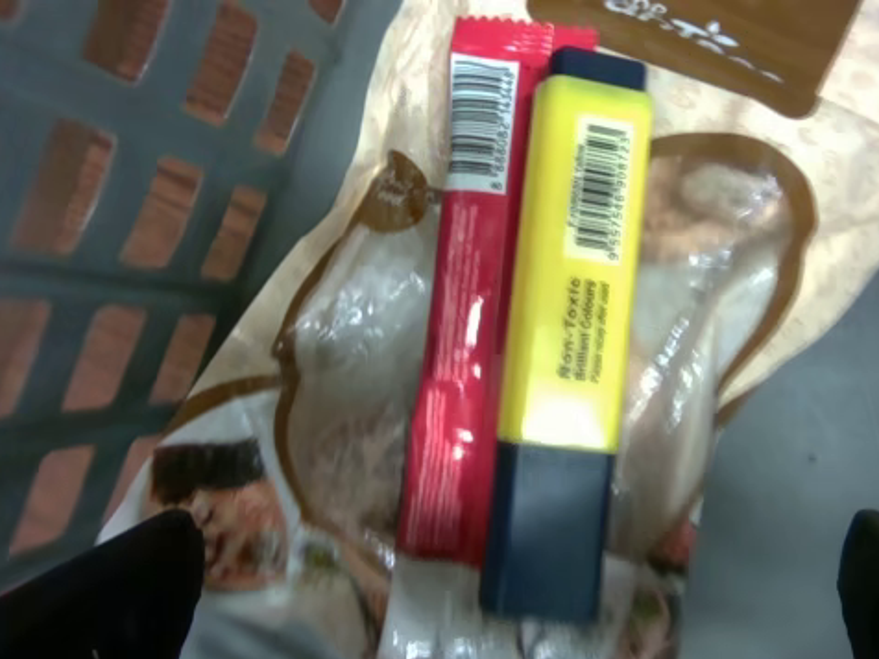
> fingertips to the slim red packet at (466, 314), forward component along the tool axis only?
5 cm
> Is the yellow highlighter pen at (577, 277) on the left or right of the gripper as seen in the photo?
right
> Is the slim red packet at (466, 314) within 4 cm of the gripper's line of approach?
yes
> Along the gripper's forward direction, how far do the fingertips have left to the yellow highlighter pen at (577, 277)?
4 cm
